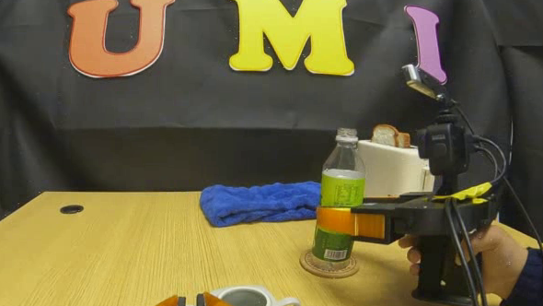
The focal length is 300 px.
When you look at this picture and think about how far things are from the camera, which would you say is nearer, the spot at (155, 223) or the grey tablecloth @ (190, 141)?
not found
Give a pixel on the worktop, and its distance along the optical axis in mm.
(41, 283), 243 mm
